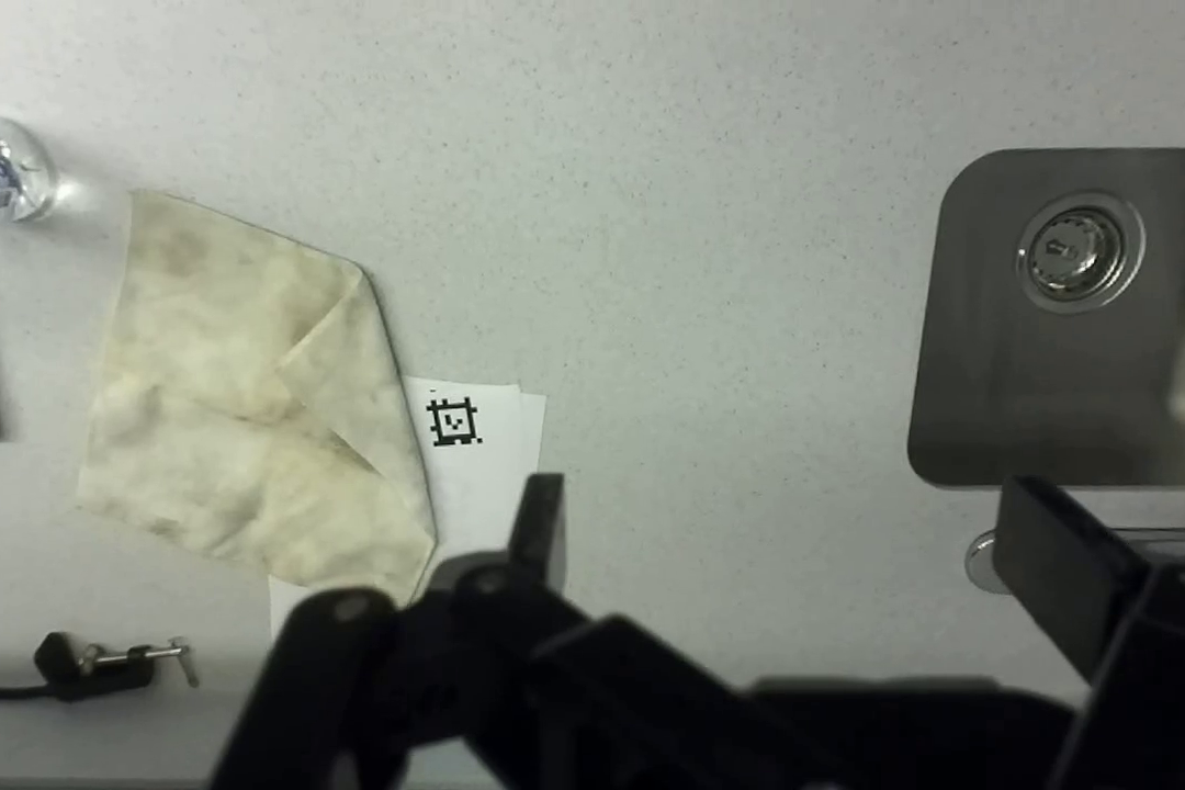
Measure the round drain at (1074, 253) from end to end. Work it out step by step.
Real size ≈ 11.8 cm
Opposite edges: (1017, 253), (1141, 253)
Apparent size = 1141 − 1017 = 124 px
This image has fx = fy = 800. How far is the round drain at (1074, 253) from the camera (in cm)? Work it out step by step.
Distance from the camera = focal length × real size / apparent size = 800 × 11.8 / 124 = 76.1 cm
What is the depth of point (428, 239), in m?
0.59
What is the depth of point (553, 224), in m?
0.59
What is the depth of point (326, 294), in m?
0.61
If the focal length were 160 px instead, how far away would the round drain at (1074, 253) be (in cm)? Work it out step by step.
Distance from the camera = focal length × real size / apparent size = 160 × 11.8 / 124 = 15.2 cm
